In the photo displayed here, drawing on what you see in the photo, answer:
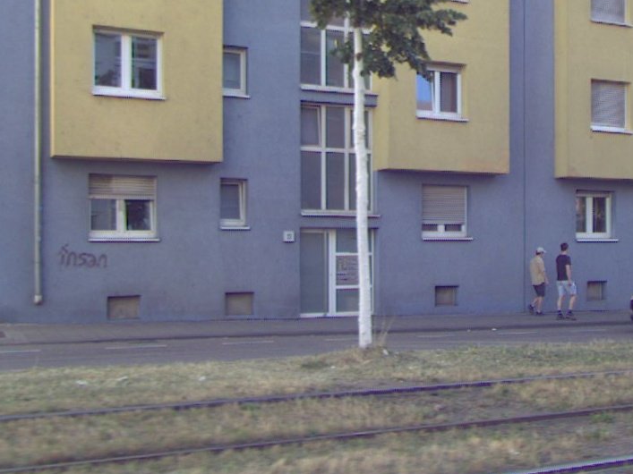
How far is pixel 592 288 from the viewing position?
77.8ft

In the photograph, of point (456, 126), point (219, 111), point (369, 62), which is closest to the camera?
point (369, 62)

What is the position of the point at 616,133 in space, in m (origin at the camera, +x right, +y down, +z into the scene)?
(8.01, -2.65, 22.93)

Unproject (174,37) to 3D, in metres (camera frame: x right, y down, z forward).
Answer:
(-2.86, -3.92, 18.37)

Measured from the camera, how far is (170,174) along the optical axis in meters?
19.0

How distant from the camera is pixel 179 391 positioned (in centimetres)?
755

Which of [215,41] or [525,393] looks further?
[215,41]

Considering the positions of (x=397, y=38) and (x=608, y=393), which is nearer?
(x=608, y=393)

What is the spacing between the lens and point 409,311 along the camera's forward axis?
20108 millimetres

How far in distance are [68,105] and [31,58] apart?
1.17 metres

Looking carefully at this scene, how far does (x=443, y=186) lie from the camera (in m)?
21.8

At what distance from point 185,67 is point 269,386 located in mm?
11827

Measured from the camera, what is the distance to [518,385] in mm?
7982

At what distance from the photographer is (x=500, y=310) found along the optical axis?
2094 cm

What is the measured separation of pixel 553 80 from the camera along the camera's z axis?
22.6m

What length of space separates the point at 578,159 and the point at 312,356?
46.7 ft

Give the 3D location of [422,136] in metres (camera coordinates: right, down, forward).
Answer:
(2.50, -2.28, 20.62)

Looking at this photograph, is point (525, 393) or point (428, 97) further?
point (428, 97)

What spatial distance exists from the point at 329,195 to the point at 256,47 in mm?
3624

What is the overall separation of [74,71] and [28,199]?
2583 mm

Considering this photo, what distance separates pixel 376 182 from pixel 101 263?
256 inches

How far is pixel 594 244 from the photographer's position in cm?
2341

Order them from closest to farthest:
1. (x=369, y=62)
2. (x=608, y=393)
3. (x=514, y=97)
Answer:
(x=608, y=393)
(x=369, y=62)
(x=514, y=97)
